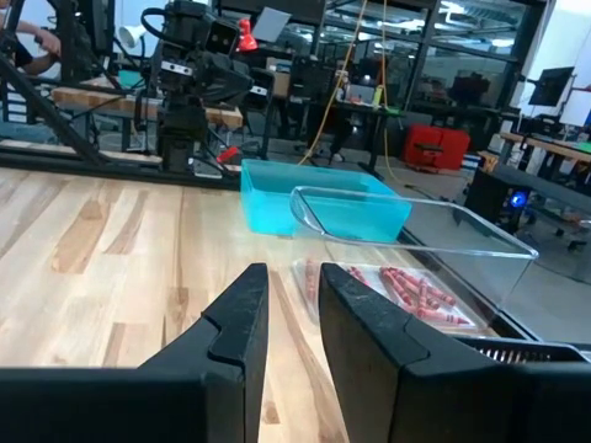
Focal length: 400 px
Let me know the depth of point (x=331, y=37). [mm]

5060 millimetres.

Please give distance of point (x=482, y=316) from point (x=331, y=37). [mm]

5196 millimetres.

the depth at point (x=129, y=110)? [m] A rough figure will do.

1.58 metres.

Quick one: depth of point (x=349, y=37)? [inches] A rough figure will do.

201 inches.

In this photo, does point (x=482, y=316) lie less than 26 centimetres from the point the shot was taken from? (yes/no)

No.

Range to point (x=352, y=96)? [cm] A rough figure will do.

464 centimetres.

